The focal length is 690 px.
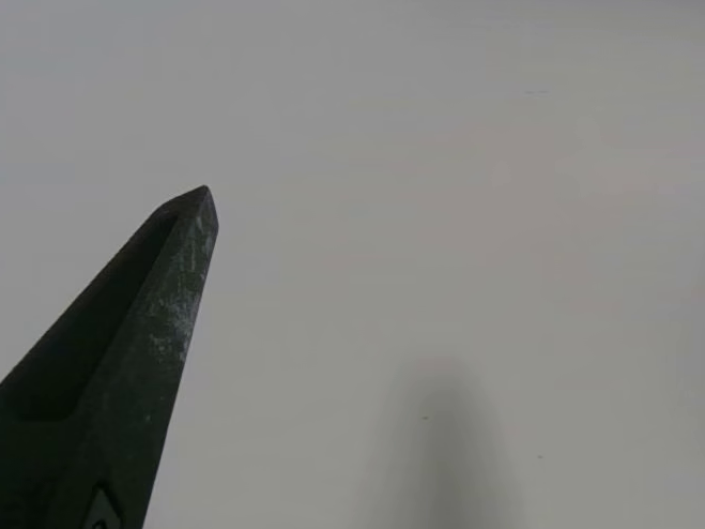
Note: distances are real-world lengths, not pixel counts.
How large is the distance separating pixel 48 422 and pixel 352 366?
0.441 ft

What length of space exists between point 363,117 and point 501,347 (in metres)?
0.125

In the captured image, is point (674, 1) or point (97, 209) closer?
point (97, 209)

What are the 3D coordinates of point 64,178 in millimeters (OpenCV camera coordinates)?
(-106, -32, 265)

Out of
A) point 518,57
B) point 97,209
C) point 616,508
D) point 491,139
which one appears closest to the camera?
point 616,508

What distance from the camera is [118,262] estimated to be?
0.332 ft

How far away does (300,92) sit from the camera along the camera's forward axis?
0.993 feet

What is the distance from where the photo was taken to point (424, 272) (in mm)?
231

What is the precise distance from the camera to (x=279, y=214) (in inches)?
9.86

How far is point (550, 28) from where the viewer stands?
34.1 centimetres

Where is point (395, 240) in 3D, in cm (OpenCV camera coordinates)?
(1.6, -0.9, 24.1)

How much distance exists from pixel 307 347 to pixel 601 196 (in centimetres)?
12.7

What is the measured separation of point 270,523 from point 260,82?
0.196m

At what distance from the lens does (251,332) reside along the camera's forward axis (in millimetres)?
216

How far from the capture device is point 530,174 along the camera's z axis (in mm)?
265

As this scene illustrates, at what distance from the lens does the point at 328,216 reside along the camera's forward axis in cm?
25.0

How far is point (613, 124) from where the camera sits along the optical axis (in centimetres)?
28.6

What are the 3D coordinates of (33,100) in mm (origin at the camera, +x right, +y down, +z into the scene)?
(-133, -70, 299)

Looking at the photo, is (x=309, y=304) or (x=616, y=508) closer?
(x=616, y=508)

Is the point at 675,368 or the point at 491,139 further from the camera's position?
the point at 491,139

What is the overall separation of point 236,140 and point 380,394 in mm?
129

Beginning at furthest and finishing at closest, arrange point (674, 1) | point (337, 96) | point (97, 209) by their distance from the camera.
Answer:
point (674, 1) > point (337, 96) > point (97, 209)

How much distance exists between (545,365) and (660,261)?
6.4 centimetres
